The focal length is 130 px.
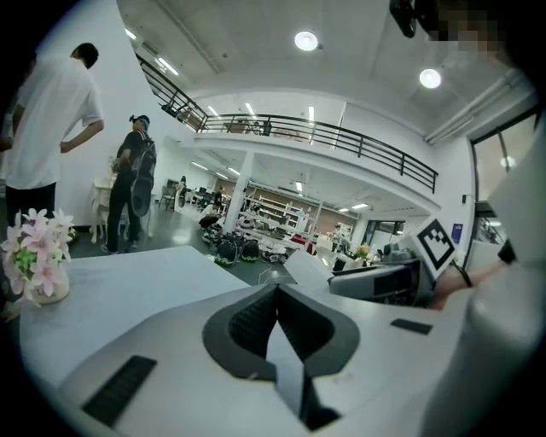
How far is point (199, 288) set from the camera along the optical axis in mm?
388

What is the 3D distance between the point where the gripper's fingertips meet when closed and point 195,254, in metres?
0.639

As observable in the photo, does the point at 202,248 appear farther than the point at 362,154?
No

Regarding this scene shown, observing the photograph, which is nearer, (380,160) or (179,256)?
(179,256)

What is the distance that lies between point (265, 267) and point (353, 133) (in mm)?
3920

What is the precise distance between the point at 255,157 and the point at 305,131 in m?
1.705

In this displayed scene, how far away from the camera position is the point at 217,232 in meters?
2.996

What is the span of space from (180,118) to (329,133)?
190.16 inches

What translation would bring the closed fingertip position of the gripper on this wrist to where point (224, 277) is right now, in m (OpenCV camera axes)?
(-0.226, 0.201, 0.395)

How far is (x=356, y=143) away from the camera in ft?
9.126

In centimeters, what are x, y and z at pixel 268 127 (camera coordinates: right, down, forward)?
(-21.7, -276.1, 341.4)

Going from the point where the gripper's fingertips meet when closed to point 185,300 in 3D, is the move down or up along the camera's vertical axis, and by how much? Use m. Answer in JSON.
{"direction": "down", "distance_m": 0.201}

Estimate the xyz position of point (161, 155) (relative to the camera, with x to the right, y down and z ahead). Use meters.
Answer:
(-4.218, -2.346, 3.567)

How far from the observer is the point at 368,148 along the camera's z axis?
8.834ft

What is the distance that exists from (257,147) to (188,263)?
3459 mm

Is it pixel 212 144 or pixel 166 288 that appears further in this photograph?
pixel 212 144

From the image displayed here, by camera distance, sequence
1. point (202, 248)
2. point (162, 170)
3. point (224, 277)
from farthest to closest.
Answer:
point (162, 170)
point (202, 248)
point (224, 277)

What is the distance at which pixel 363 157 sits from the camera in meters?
2.744

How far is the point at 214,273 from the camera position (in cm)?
50.7

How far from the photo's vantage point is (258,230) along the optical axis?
355.5cm

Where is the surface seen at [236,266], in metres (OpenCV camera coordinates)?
(-0.660, 0.817, 2.075)

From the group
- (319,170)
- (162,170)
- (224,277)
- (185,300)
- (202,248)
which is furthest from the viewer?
(162,170)

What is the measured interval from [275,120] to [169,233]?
4262mm

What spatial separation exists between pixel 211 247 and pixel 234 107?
23.657 feet

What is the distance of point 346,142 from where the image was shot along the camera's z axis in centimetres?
281.1

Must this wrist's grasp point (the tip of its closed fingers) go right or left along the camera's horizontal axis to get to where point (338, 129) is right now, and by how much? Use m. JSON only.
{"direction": "right", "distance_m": 1.654}

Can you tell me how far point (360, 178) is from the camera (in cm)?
262.3
